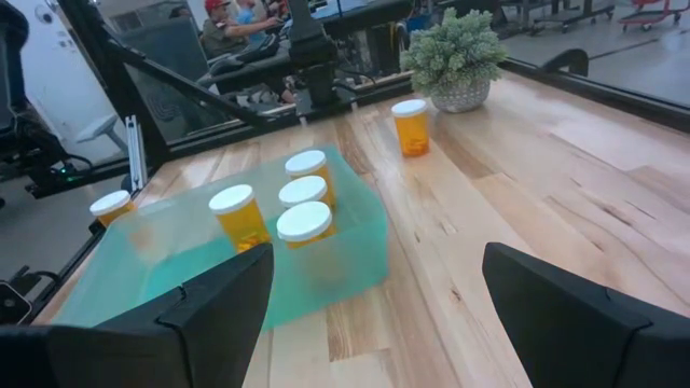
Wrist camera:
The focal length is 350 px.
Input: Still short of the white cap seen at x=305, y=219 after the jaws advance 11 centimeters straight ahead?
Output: yep
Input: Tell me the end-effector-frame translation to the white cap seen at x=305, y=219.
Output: 4.3 centimeters to the left / 5.7 centimeters down / 15.3 centimeters forward
